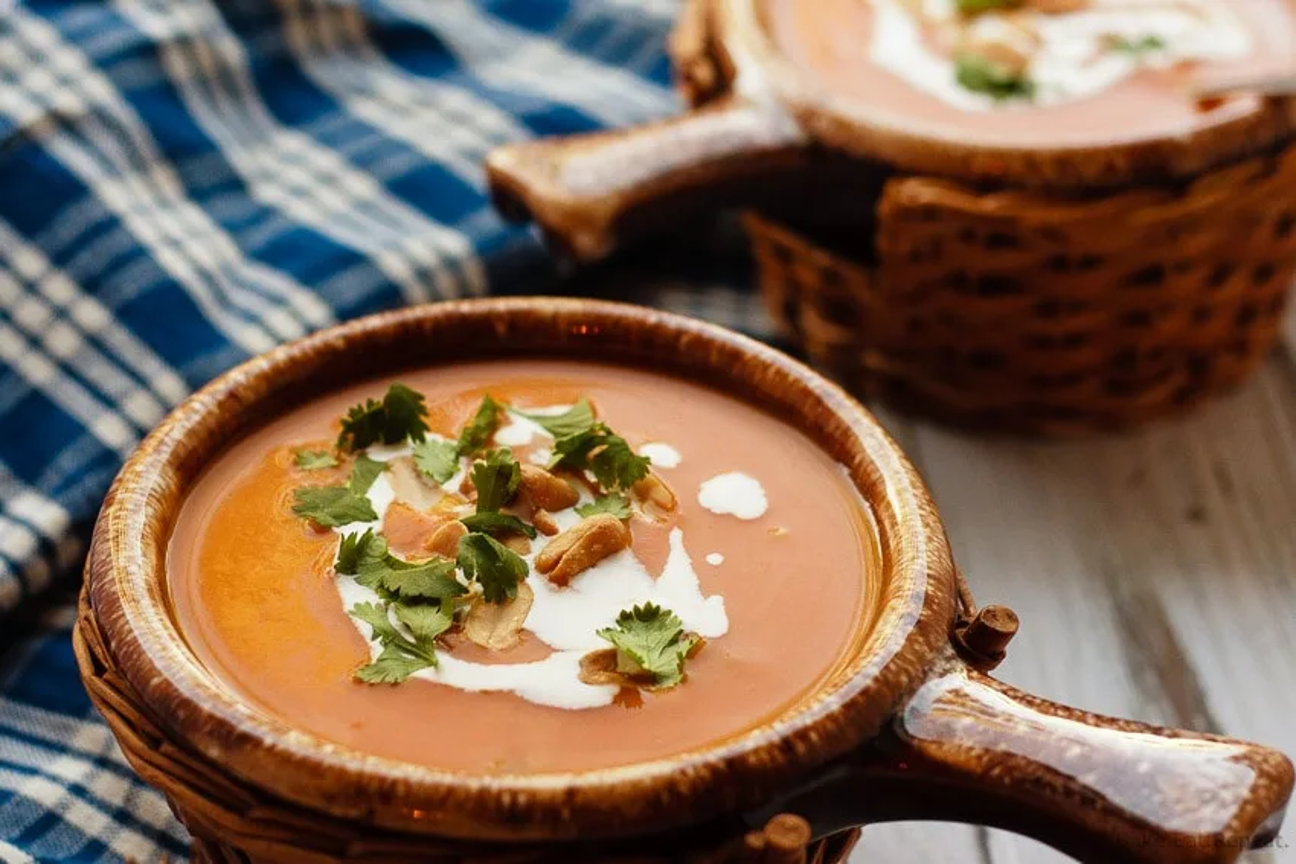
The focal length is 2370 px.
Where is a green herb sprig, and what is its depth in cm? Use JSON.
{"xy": [650, 643], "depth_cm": 34.0}
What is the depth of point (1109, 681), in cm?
44.5
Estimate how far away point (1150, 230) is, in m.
0.462
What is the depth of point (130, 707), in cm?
33.3
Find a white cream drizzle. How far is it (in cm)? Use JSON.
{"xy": [554, 604], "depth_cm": 35.0}
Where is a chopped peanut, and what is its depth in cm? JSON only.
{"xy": [581, 547], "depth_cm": 35.3}
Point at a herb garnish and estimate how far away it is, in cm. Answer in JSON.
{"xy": [397, 570], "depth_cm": 35.1}
